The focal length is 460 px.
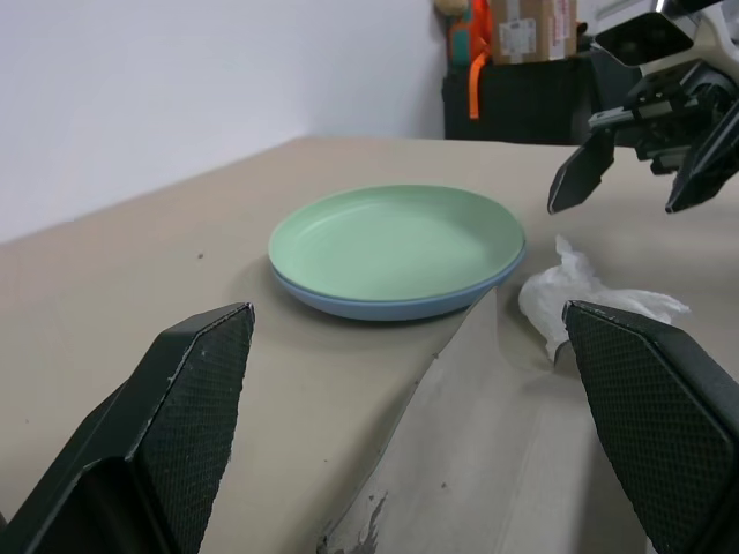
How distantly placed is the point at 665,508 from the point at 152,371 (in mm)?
80

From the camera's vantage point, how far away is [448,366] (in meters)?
0.217

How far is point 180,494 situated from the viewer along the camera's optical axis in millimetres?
66

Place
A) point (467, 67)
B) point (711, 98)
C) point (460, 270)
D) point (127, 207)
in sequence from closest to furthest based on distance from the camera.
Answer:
point (711, 98)
point (460, 270)
point (127, 207)
point (467, 67)

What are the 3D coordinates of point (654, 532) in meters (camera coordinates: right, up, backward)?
(0.045, -0.040, -0.071)

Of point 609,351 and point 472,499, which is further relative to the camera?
point 472,499

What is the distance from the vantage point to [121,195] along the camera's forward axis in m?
0.610

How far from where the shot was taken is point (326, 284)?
1.051 feet

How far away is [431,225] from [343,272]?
9.9cm

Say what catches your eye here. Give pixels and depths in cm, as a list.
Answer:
- green plate (394,238): 37.7 cm
- blue plate (381,306): 26.3 cm

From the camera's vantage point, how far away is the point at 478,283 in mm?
271

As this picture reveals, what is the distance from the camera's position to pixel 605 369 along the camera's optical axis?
0.085m

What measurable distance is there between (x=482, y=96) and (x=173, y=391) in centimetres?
116.7

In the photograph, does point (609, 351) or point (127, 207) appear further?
point (127, 207)

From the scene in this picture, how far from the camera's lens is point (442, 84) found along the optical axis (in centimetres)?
115.6

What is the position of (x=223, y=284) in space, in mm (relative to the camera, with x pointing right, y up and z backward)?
(-112, -5, -350)

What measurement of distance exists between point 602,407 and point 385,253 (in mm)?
274

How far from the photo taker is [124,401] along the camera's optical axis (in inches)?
2.48
